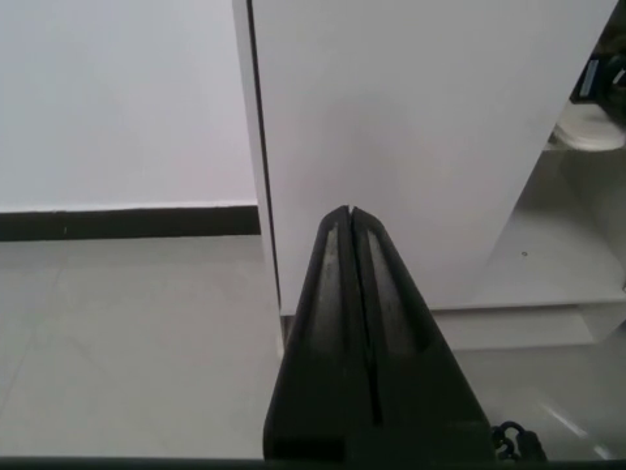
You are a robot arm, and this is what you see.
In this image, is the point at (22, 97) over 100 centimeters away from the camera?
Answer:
no
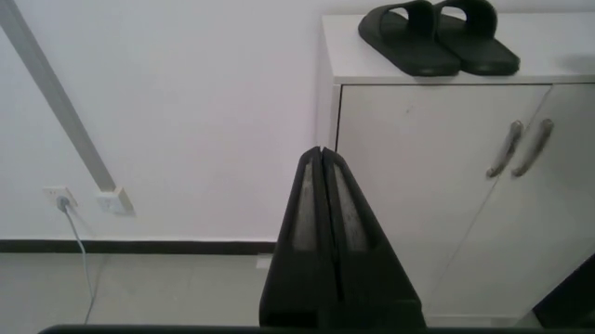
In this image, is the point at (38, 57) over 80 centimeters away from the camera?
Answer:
no
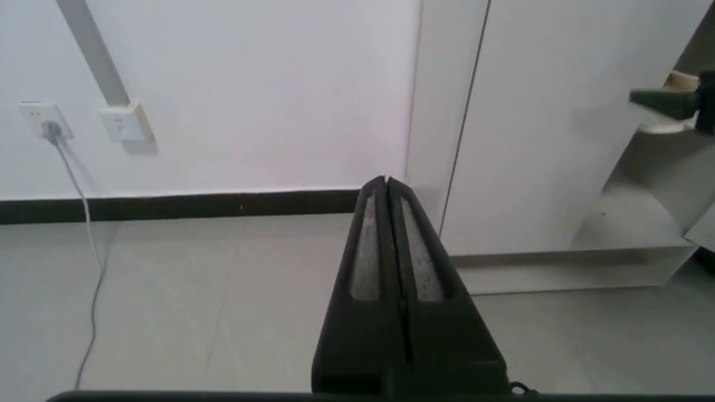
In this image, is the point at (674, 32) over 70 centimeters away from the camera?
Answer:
no
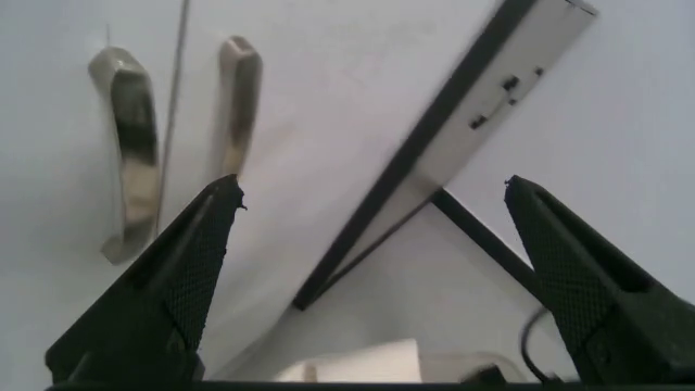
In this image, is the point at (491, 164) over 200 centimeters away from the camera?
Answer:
no
